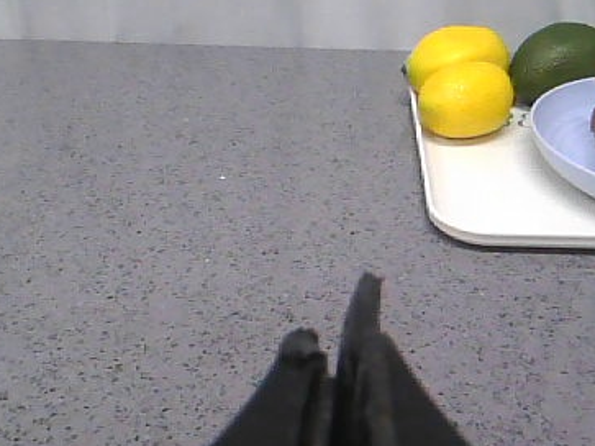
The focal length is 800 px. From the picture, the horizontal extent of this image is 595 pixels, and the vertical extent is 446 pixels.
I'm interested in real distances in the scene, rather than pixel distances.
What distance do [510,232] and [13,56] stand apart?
50.8 cm

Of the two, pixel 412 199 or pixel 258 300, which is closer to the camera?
pixel 258 300

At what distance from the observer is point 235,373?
383 millimetres

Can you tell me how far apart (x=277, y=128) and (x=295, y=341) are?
1.701 feet

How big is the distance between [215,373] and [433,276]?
0.14m

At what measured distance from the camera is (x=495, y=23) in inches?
30.55

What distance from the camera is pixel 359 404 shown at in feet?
0.33

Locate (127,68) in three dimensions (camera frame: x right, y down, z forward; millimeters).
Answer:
(-155, -142, 744)

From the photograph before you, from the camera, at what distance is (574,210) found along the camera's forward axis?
50.8 cm

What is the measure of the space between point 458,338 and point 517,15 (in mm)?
472

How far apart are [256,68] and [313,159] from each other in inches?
7.81

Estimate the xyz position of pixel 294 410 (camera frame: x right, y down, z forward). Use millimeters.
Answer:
(0, 22, 95)

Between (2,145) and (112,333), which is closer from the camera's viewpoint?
(112,333)

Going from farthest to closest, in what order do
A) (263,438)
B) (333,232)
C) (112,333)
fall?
(333,232) > (112,333) > (263,438)

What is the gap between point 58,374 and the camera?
38.4 cm

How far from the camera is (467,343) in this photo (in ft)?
1.30

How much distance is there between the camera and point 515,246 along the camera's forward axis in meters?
0.47

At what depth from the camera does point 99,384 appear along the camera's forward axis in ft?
1.24

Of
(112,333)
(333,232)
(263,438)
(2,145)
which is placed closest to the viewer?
(263,438)

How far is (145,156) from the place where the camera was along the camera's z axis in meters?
0.58

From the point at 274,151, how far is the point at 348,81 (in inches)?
6.26

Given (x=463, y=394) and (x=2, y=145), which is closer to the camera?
(x=463, y=394)

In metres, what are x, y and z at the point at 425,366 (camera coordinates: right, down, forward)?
(0.061, 0.069, 0.383)
